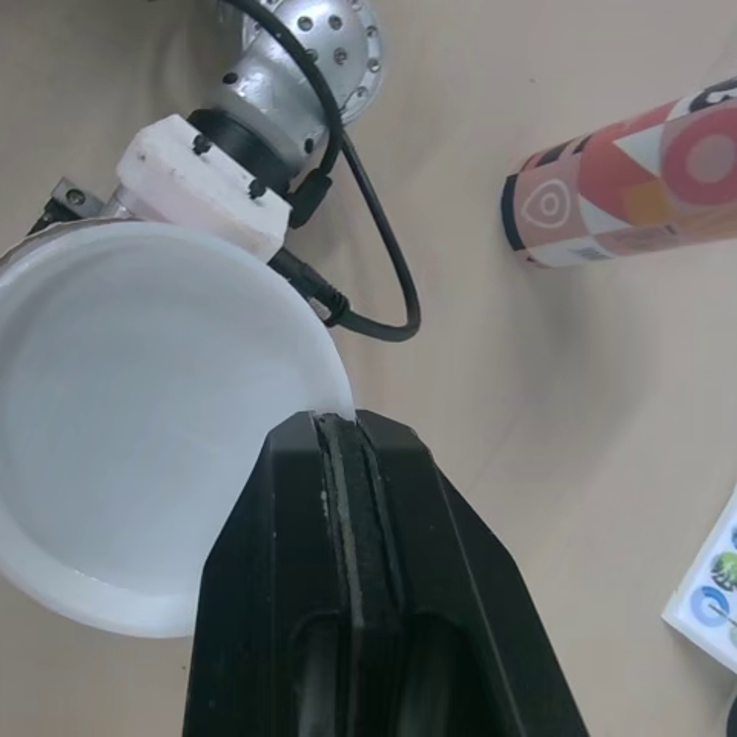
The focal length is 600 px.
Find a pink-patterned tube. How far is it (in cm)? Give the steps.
Pixel: (676, 175)
Opposite edges: (633, 118), (658, 249)
Span in the image = √((658 − 633)² + (249 − 118)²) = 133 px
True span ≈ 6.2 cm
Distance = focal length × true span ÷ span in the image = 600 × 6.2 ÷ 133 = 28.0 cm
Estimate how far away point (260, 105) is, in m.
0.21
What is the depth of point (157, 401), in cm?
10.3
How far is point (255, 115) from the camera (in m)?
0.21
